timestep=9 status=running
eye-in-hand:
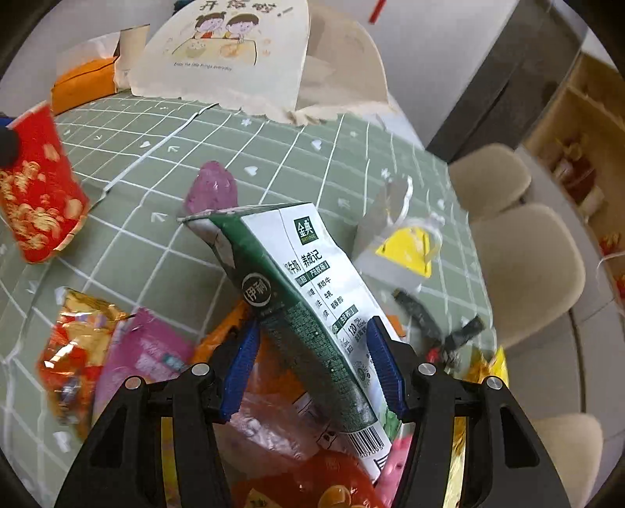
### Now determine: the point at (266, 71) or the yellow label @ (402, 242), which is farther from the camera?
the point at (266, 71)

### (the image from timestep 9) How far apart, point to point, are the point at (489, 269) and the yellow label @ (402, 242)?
0.689 m

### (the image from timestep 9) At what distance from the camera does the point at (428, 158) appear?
0.414 m

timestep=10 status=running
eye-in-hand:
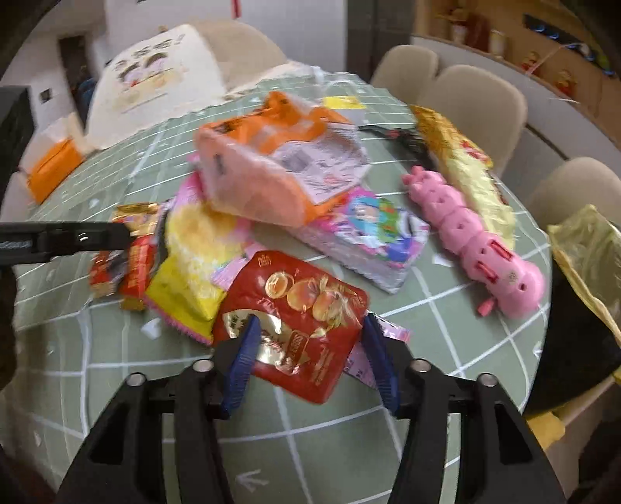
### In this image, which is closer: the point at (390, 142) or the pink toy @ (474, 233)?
the pink toy @ (474, 233)

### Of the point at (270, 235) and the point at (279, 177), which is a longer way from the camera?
the point at (270, 235)

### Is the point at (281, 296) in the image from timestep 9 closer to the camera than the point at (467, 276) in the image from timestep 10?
yes

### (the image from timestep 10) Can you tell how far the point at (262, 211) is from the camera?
0.137 m

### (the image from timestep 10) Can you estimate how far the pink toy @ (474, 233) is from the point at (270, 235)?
0.140 m

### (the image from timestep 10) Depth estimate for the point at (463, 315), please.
0.128 m

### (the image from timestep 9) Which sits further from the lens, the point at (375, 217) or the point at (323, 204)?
the point at (323, 204)

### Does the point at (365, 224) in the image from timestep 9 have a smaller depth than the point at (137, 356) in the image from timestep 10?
no

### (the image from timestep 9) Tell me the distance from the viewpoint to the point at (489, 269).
0.650 m

